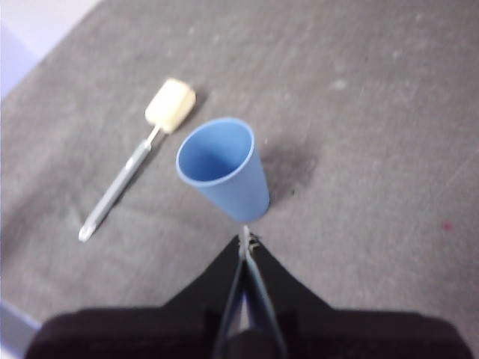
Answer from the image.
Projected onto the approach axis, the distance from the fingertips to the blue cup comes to 10.0 inches.
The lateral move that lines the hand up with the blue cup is 1.2 inches left.
